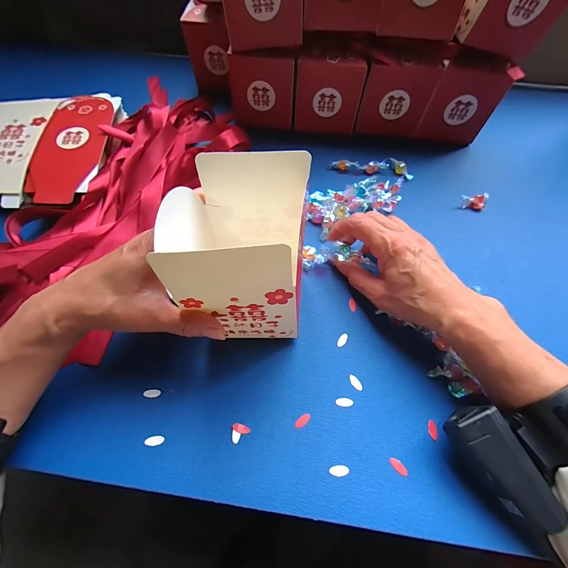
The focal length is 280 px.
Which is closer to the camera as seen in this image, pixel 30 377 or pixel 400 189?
pixel 30 377

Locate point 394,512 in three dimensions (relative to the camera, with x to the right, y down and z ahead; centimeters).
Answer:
(7.3, 15.2, 18.6)

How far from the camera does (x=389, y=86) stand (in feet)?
1.114

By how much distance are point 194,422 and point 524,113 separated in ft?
2.101

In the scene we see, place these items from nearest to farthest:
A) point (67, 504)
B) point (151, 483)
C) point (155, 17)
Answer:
point (151, 483), point (155, 17), point (67, 504)

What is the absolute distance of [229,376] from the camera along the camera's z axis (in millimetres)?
236

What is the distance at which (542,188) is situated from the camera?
0.353 meters

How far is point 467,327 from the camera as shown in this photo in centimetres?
19.9

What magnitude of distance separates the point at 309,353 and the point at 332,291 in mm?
67

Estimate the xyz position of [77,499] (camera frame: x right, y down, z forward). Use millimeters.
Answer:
(-550, 575, 741)

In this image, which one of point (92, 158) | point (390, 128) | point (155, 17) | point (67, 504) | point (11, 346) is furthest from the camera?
point (67, 504)

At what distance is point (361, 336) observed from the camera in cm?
25.4

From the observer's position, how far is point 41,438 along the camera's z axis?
0.666ft

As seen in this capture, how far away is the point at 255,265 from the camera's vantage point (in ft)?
0.510

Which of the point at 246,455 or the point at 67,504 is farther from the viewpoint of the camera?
the point at 67,504

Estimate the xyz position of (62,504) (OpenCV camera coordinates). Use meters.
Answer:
(-0.574, 0.573, 0.722)

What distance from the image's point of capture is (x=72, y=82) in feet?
1.663

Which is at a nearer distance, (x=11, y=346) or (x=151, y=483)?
(x=11, y=346)

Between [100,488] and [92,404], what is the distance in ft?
2.693

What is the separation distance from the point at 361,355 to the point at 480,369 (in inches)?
3.40

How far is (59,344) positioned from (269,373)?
0.499 feet

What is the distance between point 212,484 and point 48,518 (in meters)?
0.879

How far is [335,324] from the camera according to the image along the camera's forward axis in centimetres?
26.1
